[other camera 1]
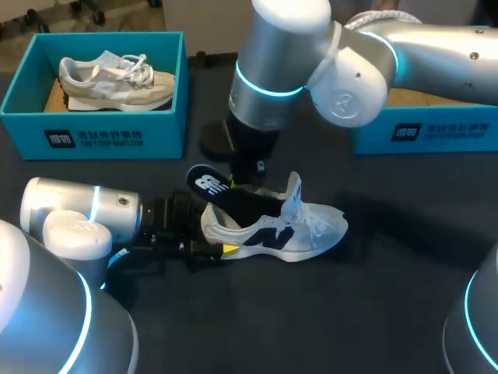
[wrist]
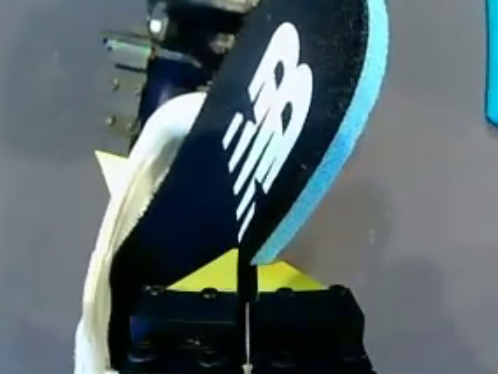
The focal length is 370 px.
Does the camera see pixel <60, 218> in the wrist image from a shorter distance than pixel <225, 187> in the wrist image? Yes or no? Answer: No
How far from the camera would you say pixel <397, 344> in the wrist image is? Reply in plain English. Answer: Judging by eye, pixel <397, 344> in the wrist image is 11 inches from the camera.
